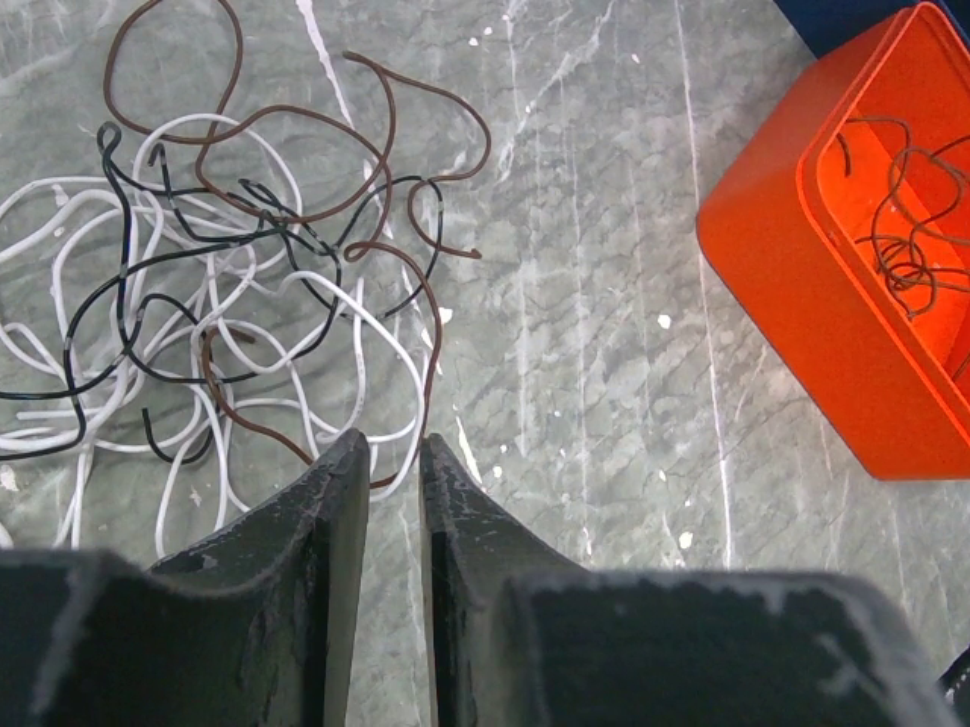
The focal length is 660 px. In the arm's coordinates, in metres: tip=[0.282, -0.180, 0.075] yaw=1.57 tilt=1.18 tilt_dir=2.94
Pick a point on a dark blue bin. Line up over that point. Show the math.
Dark blue bin: at (820, 31)
Where the gripper would land: (308, 468)
Gap right in the picture ≈ 0.285 m
Gap up in the picture ≈ 0.265 m
Picture right, in the arm's axes = (cos(yaw), sin(yaw)) = (cos(1.57), sin(1.57)) = (0.001, 1.000)
Picture up, in the arm's axes = (-sin(yaw), cos(yaw)) = (-1.000, 0.001)
Move = gap right × picture right + gap up × picture up = 0.285 × (0.001, 1.000) + 0.265 × (-1.000, 0.001) = (-0.265, 0.285) m
New position = tip + move = (0.282, -0.180) + (-0.265, 0.285) = (0.017, 0.105) m
Length of the move = √((-0.265)² + 0.285²) = 0.389 m
Lined up already (within 0.02 m)? 0.389 ≥ 0.02, so no
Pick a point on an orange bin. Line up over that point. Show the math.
Orange bin: at (928, 424)
Where the gripper would land: (308, 468)
Gap right in the picture ≈ 0.274 m
Gap up in the picture ≈ 0.030 m
Picture right, in the arm's axes = (cos(yaw), sin(yaw)) = (cos(1.57), sin(1.57)) = (0.001, 1.000)
Picture up, in the arm's axes = (-sin(yaw), cos(yaw)) = (-1.000, 0.001)
Move = gap right × picture right + gap up × picture up = 0.274 × (0.001, 1.000) + 0.030 × (-1.000, 0.001) = (-0.030, 0.274) m
New position = tip + move = (0.282, -0.180) + (-0.030, 0.274) = (0.252, 0.094) m
Length of the move = √((-0.030)² + 0.274²) = 0.276 m
Lined up already (within 0.02 m)? 0.276 ≥ 0.02, so no
